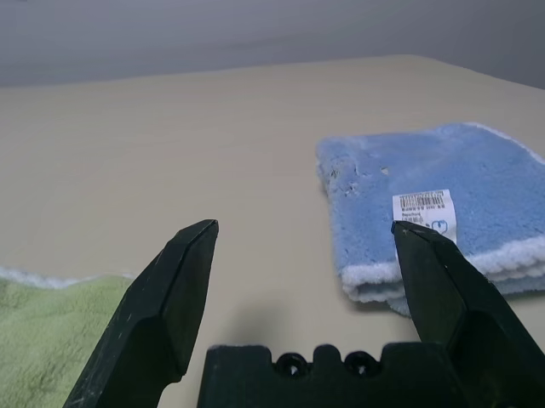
- Ranking the spot at (x=114, y=384) and the spot at (x=374, y=17) by distance from the camera, which comes out farther?
= spot at (x=374, y=17)
- I need to know: is the spot at (x=248, y=350) over 200 mm from the camera? (Y/N)
= N
- Would you say the spot at (x=130, y=303) sits under 40 mm away from the camera? (Y/N)
= N
- Along the viewing direction, how far away is the spot at (x=394, y=358)? Give it in mm. A rough figure will do.
= 62
- So how far away from us is the spot at (x=115, y=342) in this picture? Give it in mm. A rough figure will do.
= 68
- Camera-to-spot at (x=455, y=315) range? Give it in mm. A rough figure will do.
= 78
- What's the 3D distance the spot at (x=114, y=384) to the spot at (x=248, y=350)? Give it in mm. A rough figure will do.
= 26
- Please compute the straight-line distance between the spot at (x=455, y=315) and the spot at (x=115, y=342). Give it in mm. A rough figure will do.
= 75
